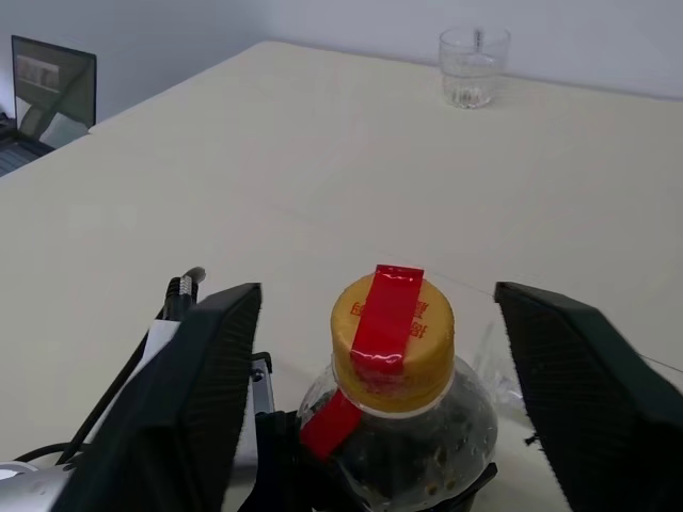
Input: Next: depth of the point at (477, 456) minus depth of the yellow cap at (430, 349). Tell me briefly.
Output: Around 1.3 in, I think.
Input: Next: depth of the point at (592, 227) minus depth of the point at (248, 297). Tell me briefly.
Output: Around 10.7 in, I think.
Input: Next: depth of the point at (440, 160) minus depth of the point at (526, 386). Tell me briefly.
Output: Around 14.3 in, I think.
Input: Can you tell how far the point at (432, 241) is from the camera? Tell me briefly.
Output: Roughly 14.5 in from the viewpoint.
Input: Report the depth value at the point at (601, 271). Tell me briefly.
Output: About 12.9 in.
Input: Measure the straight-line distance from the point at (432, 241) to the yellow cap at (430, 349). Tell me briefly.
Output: Roughly 11.3 in in a straight line.
